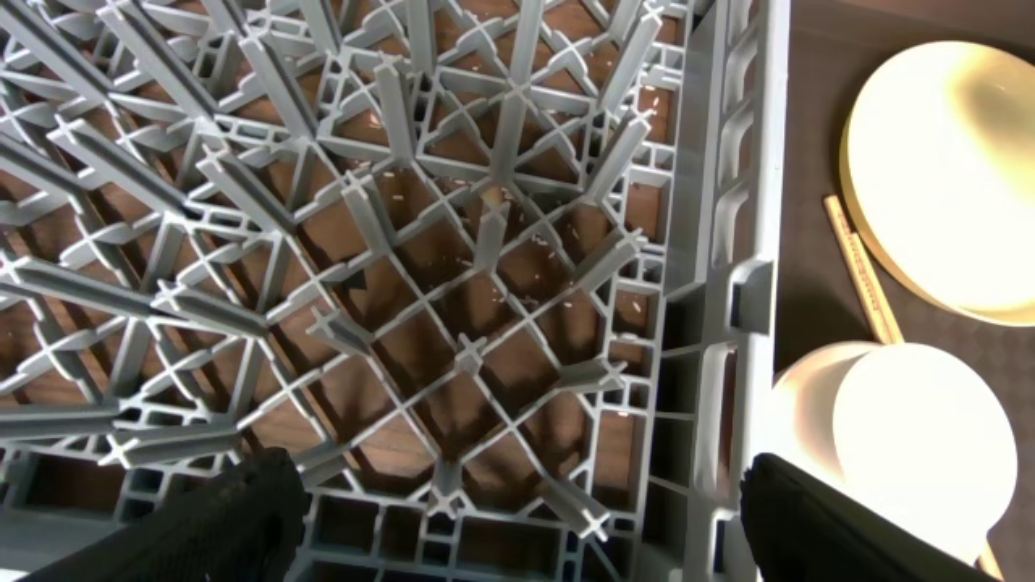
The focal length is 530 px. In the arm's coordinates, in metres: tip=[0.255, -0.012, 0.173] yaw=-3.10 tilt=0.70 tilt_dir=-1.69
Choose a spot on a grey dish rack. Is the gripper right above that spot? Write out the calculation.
Grey dish rack: pixel (88, 130)
Where the gripper would land: (471, 438)
Offset right in the picture ≈ -0.150 m
Offset up in the picture ≈ 0.114 m
Picture right, in the arm's axes = (cos(yaw), sin(yaw)) = (cos(-3.10), sin(-3.10)) = (-0.999, -0.042)
Picture up, in the arm's axes = (-sin(yaw), cos(yaw)) = (0.042, -0.999)
Move = offset right · picture right + offset up · picture up = -0.150 · (-0.999, -0.042) + 0.114 · (0.042, -0.999) = (0.155, -0.108) m
Goal = tip + move = (0.255, -0.012) + (0.155, -0.108) = (0.410, -0.120) m
Length of the move = √(0.155² + (-0.108)²) = 0.189 m
Lined up (within 0.02 m)? 0.189 ≥ 0.02, so no
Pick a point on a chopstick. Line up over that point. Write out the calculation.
Chopstick: pixel (878, 312)
Where the gripper would land: (471, 438)
Offset right in the picture ≈ 0.236 m
Offset up in the picture ≈ 0.071 m
Picture right, in the arm's axes = (cos(yaw), sin(yaw)) = (cos(-3.10), sin(-3.10)) = (-0.999, -0.042)
Picture up, in the arm's axes = (-sin(yaw), cos(yaw)) = (0.042, -0.999)
Move = offset right · picture right + offset up · picture up = 0.236 · (-0.999, -0.042) + 0.071 · (0.042, -0.999) = (-0.233, -0.081) m
Goal = tip + move = (0.255, -0.012) + (-0.233, -0.081) = (0.022, -0.093) m
Length of the move = √((-0.233)² + (-0.081)²) = 0.247 m
Already lined up (within 0.02 m)? 0.247 ≥ 0.02, so no
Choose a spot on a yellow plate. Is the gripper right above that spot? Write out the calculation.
Yellow plate: pixel (940, 130)
Where the gripper would land: (471, 438)
Offset right in the picture ≈ 0.298 m
Offset up in the picture ≈ 0.194 m
Picture right, in the arm's axes = (cos(yaw), sin(yaw)) = (cos(-3.10), sin(-3.10)) = (-0.999, -0.042)
Picture up, in the arm's axes = (-sin(yaw), cos(yaw)) = (0.042, -0.999)
Move = offset right · picture right + offset up · picture up = 0.298 · (-0.999, -0.042) + 0.194 · (0.042, -0.999) = (-0.290, -0.206) m
Goal = tip + move = (0.255, -0.012) + (-0.290, -0.206) = (-0.035, -0.218) m
Length of the move = √((-0.290)² + (-0.206)²) = 0.356 m
Lined up (within 0.02 m)? 0.356 ≥ 0.02, so no
